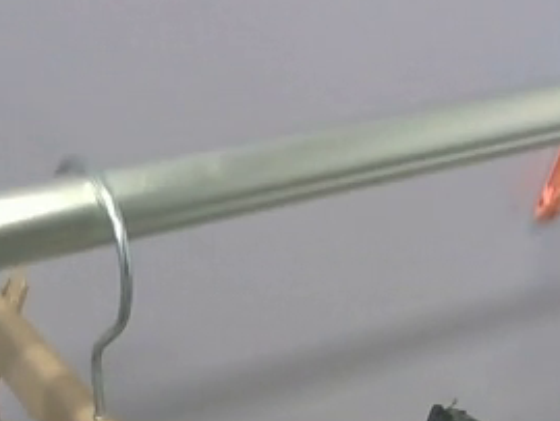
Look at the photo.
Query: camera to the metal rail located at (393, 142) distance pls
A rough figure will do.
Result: Roughly 22 centimetres.
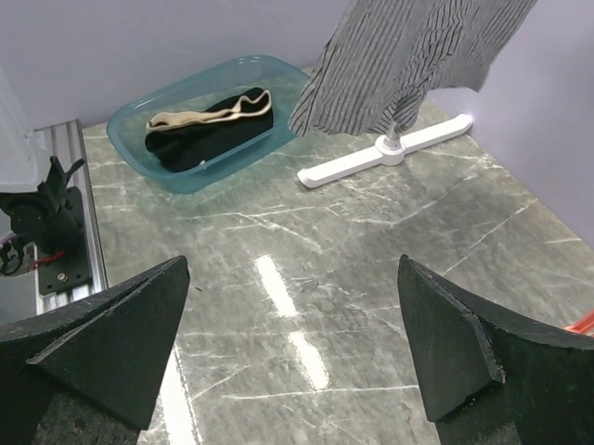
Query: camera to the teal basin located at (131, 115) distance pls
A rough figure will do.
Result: Roughly 66 centimetres.
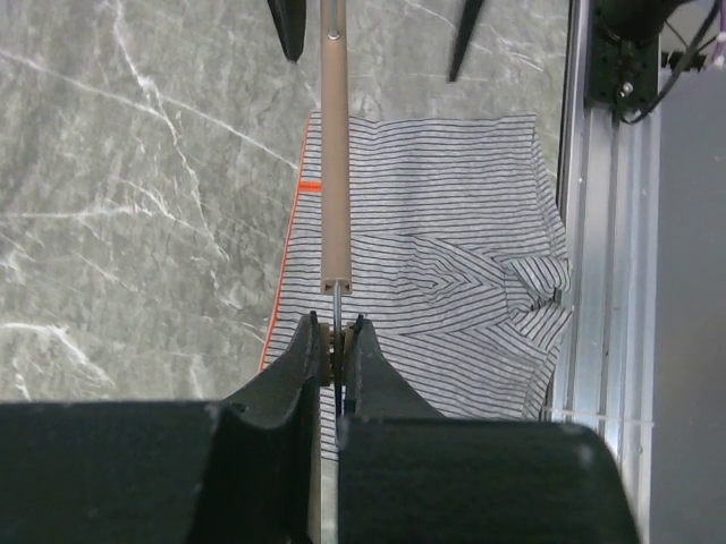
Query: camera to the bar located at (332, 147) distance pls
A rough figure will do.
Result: Roughly 16 centimetres.
